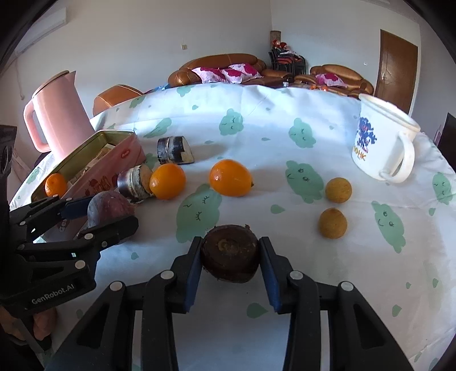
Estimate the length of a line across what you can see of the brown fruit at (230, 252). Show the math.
True size ≈ 3.7 cm
Edges: (230, 224), (230, 282)
Apparent size = 282 - 224 = 58 px
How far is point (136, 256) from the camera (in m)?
0.136
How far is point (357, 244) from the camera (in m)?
0.125
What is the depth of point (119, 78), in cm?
161.4
